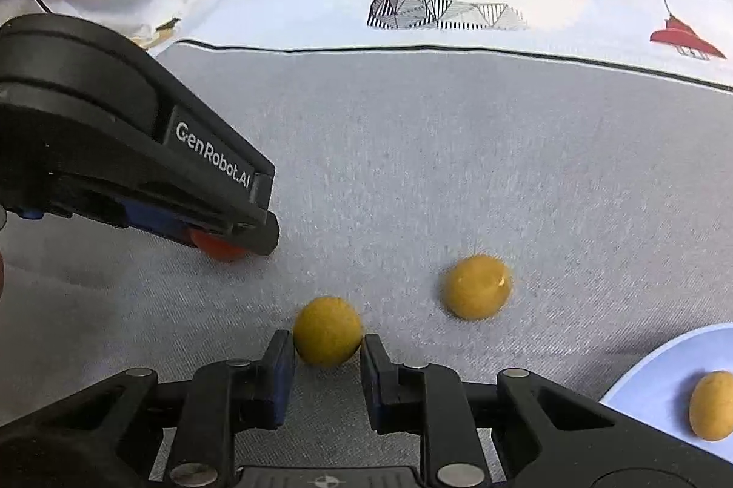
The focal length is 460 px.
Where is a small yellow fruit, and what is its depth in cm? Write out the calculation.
Location: (327, 333)
Opposite edges: (328, 296), (328, 366)
Size in the image = 366 - 296 = 70 px
True size ≈ 2.3 cm
Depth = focal length * true size / size in the image = 460 * 2.3 / 70 = 15.1 cm
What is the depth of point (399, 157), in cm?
24.1
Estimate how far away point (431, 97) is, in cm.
26.4
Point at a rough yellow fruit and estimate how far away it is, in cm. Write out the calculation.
Location: (478, 284)
Opposite edges: (477, 255), (477, 319)
Size in the image = 319 - 255 = 64 px
True size ≈ 2.6 cm
Depth = focal length * true size / size in the image = 460 * 2.6 / 64 = 18.7 cm
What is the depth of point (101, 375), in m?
0.19
